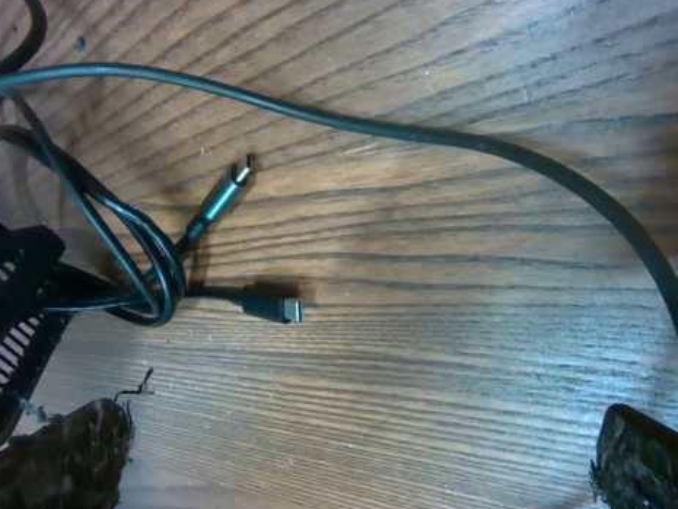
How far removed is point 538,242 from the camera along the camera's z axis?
0.125m

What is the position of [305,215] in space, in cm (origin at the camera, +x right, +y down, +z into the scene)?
(-1.1, -1.4, 16.5)

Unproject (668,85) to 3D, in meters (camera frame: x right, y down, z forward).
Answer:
(0.072, -0.037, 0.097)

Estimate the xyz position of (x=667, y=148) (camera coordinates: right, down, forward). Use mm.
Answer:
(74, -24, 101)

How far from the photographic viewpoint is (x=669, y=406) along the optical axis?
0.399 feet

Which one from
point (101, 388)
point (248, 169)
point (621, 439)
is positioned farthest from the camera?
point (101, 388)

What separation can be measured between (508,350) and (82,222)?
209mm

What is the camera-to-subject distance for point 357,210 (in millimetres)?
153

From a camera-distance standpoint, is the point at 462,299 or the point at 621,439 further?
the point at 462,299

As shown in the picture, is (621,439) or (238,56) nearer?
(621,439)

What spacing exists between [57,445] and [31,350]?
20.2cm

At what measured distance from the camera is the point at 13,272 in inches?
7.64

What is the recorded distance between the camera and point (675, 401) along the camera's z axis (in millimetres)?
121

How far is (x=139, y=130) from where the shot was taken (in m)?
0.194

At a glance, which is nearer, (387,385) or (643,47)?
(643,47)

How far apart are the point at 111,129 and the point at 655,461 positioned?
8.45 inches

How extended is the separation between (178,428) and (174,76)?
192 mm

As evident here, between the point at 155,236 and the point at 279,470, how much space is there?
129 millimetres

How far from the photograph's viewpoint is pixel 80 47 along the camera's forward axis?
19.5 centimetres

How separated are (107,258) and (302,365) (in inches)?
4.66

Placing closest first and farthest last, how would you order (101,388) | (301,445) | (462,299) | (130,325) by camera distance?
(462,299) < (301,445) < (130,325) < (101,388)

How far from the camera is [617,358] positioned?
12.5 cm

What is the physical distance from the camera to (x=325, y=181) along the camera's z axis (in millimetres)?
155
